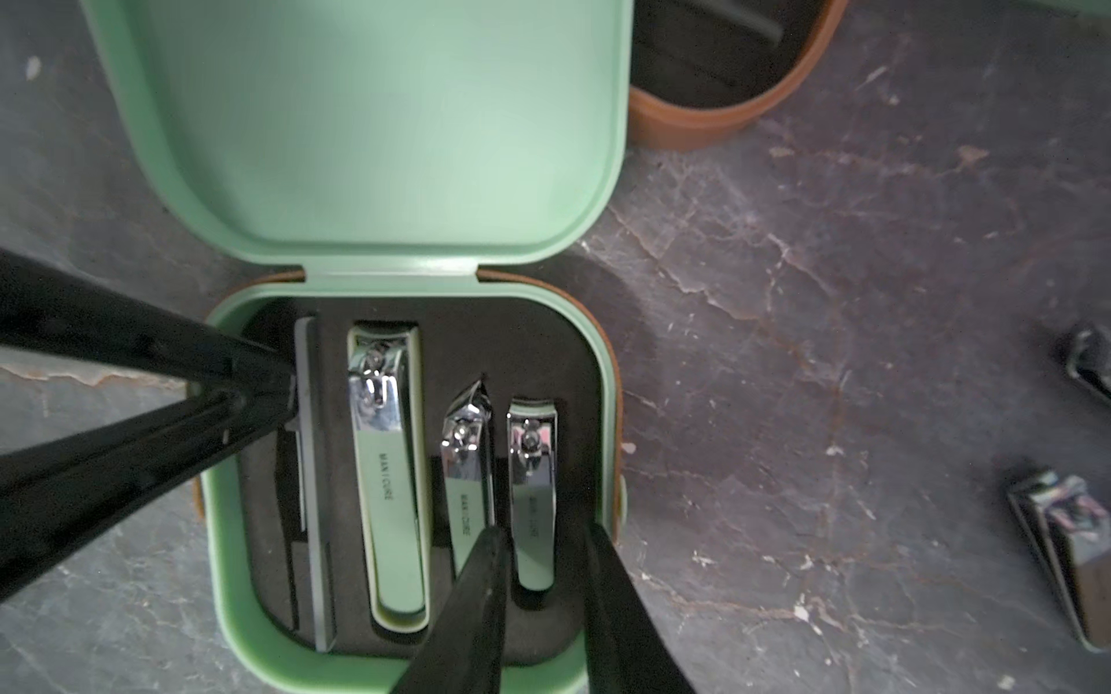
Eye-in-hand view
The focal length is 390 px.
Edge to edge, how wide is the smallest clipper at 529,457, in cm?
Around 1.2 centimetres across.
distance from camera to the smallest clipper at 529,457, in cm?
Approximately 10.2 centimetres.
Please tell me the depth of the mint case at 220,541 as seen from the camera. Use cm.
Approximately 11.0 centimetres.
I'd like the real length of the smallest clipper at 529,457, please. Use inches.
It comes to about 2.0 inches.
